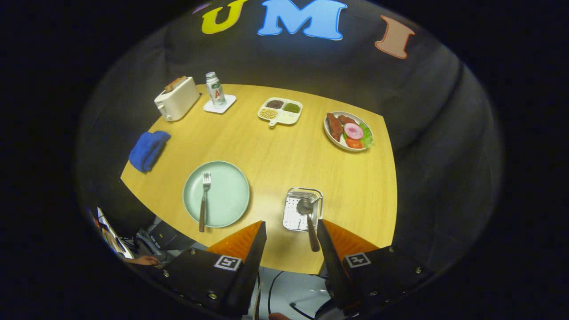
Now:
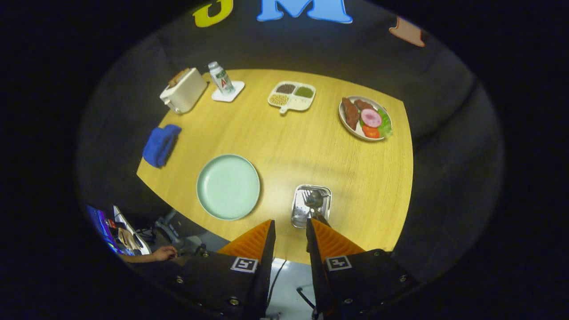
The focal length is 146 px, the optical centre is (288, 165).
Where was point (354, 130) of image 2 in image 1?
[339, 142]
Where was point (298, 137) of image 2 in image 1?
[286, 148]
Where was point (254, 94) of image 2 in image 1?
[244, 107]
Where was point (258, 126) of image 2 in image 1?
[247, 137]
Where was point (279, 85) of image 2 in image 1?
[269, 100]
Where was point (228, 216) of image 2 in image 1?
[215, 223]
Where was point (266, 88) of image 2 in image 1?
[256, 103]
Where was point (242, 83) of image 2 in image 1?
[233, 97]
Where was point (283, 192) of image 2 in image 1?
[273, 200]
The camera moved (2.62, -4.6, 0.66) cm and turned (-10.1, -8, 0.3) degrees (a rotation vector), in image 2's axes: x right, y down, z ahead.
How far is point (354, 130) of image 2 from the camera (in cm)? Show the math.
In image 1: (339, 142)
Lens distortion: too large to triangulate
Estimated depth ≈ 42.3 cm
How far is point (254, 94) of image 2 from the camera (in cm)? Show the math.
In image 1: (244, 107)
Lens distortion: too large to triangulate
Estimated depth ≈ 52.0 cm
